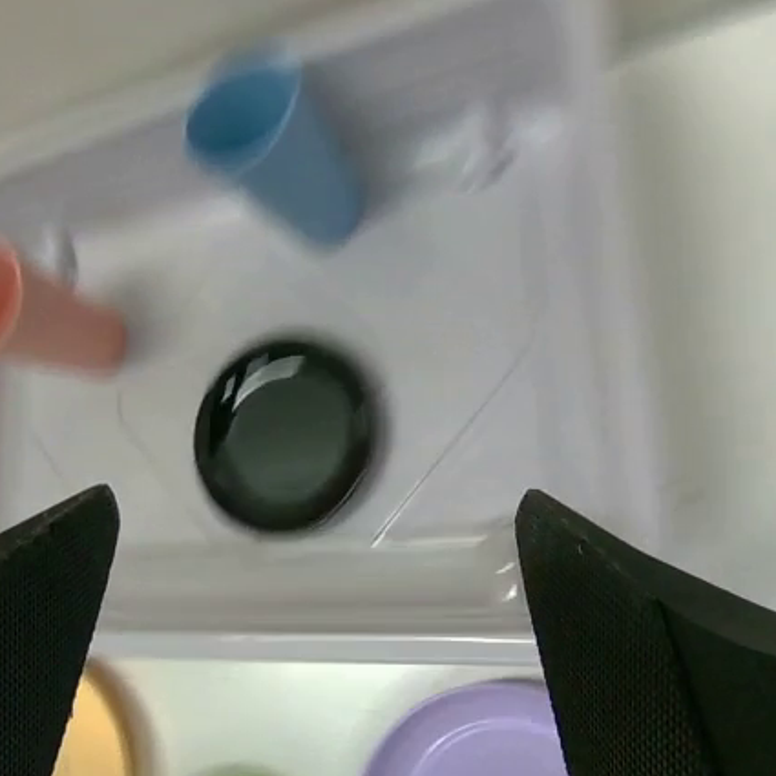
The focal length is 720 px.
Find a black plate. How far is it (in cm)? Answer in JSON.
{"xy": [285, 435], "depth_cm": 52.5}
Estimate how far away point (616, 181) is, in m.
0.353
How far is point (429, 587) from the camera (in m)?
0.465
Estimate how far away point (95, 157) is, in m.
0.570
